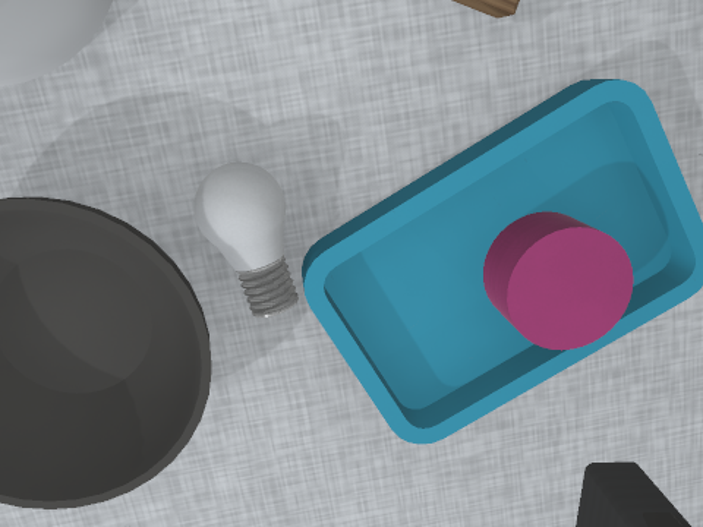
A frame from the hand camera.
From where the picture was taken, the cylinder at (558, 280) is about 20.6 cm away.
The bowl at (35, 352) sits 21.3 cm from the camera.
The 3D distance between the tray at (443, 253) and pixel (636, 458) comes to 12.5 cm.
The bulb at (248, 232) appears at a camera distance of 18.7 cm.
